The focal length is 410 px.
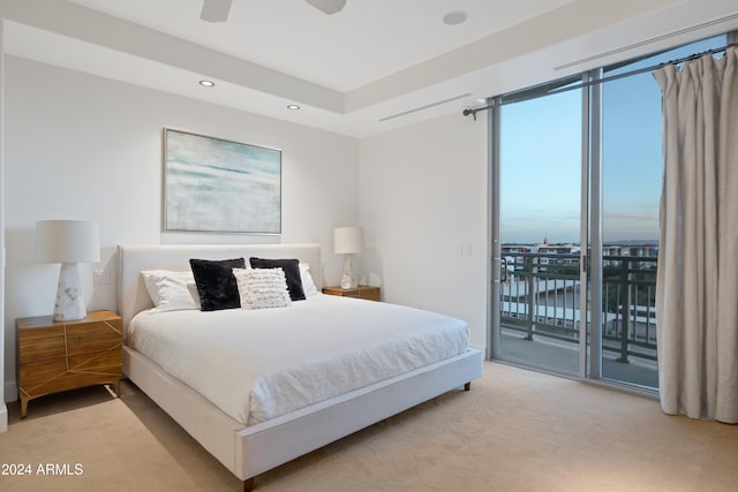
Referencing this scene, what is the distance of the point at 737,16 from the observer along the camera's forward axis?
96.1 inches

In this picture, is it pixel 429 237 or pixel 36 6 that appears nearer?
pixel 36 6

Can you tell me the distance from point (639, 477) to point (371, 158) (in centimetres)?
405

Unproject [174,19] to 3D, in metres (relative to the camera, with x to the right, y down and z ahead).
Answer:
(-1.35, -1.58, 2.88)

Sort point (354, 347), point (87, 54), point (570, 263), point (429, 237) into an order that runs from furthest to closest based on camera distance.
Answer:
point (429, 237)
point (570, 263)
point (87, 54)
point (354, 347)

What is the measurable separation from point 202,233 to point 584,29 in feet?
11.3

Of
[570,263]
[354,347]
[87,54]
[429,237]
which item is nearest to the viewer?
[354,347]

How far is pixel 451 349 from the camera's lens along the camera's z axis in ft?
9.87

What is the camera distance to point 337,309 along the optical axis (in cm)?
336

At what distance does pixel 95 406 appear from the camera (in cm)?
287

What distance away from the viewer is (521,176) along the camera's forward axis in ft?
13.0

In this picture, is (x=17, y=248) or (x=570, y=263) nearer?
(x=17, y=248)

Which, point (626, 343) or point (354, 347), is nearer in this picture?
point (354, 347)

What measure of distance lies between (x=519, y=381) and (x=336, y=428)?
1883 mm

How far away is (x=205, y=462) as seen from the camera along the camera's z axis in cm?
216

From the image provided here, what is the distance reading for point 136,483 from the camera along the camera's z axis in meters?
1.98

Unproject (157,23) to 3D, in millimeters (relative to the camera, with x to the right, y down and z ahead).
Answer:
(-1503, -1581, 2947)

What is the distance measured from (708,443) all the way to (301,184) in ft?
13.2

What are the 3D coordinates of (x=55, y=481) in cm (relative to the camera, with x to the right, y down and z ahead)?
(-151, 113, 200)

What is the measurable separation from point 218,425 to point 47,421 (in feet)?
4.88

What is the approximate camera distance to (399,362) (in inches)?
103

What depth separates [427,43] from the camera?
326 centimetres

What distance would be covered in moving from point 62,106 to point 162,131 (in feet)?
2.33
